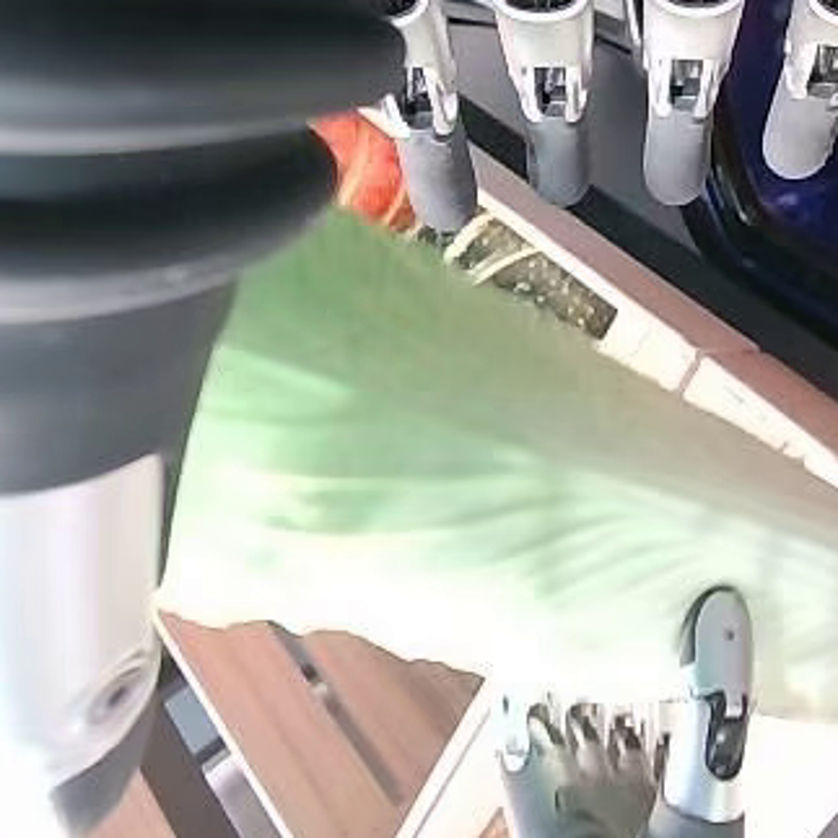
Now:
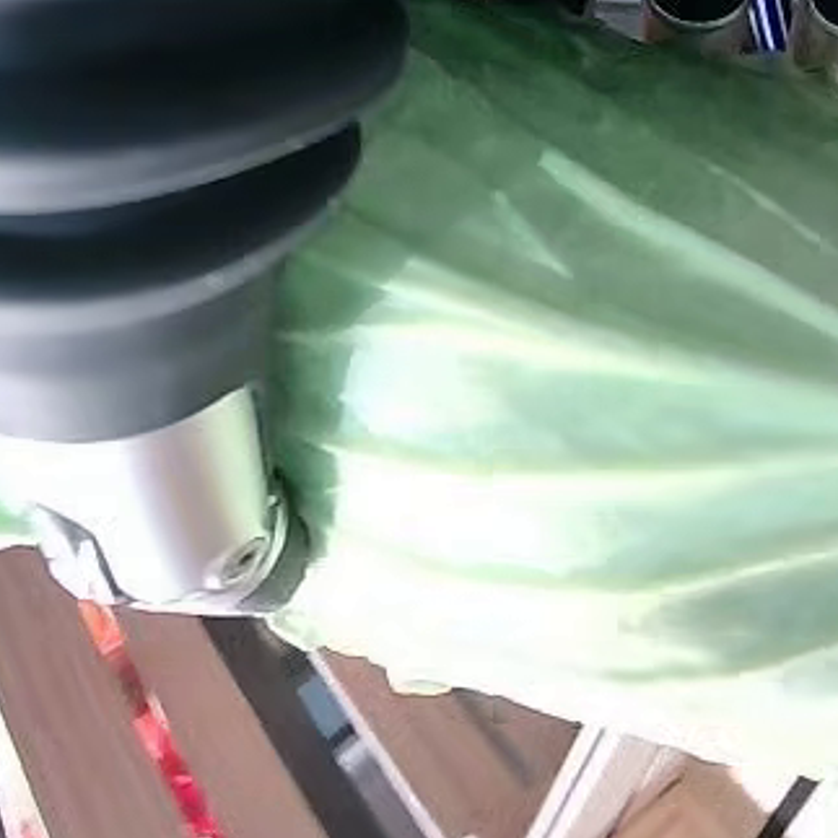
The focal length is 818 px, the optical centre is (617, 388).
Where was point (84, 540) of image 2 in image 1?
on the gripper
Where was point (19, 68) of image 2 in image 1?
on the gripper
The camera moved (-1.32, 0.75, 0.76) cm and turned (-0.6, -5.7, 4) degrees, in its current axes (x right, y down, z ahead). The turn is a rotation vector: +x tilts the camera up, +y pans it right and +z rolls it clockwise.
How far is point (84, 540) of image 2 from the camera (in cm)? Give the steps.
Match in image 1: it moves with the camera, so can't triangulate
Depth ≈ 8.0 cm
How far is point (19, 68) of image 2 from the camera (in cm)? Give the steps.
Match in image 1: it moves with the camera, so can't triangulate
Depth ≈ 4.3 cm
